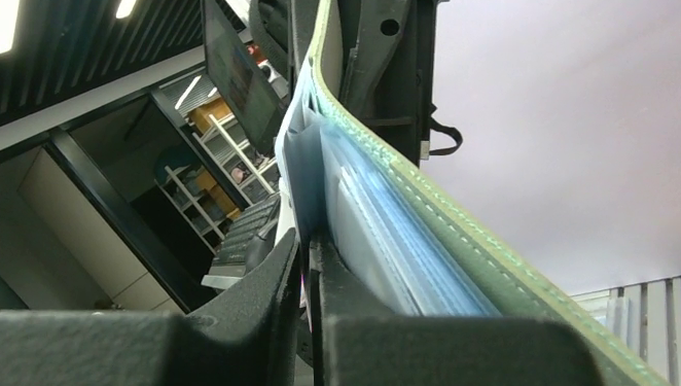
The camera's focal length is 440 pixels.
Q1. Which one's nearer, the thin pale leaf @ x=298, y=169 or the card holder @ x=470, y=246?
A1. the card holder

Q2. Give me the depth of the grey wall @ x=563, y=92.
A2. 55.1 cm

Q3. Compute the depth of the surface at x=129, y=31 in camera coordinates.
A3. 374.9 cm

Q4. What's nearer the camera in this picture, the surface at x=175, y=130 or the surface at x=251, y=119?
A4. the surface at x=251, y=119

Q5. Who's farther from the camera here, the surface at x=134, y=146 or the surface at x=572, y=113?
A5. the surface at x=134, y=146

Q6. For this image, determine the depth of the surface at x=203, y=26.
A6. 65.1 cm

Q7. Camera distance of the surface at x=218, y=29?
A7. 60.5 cm

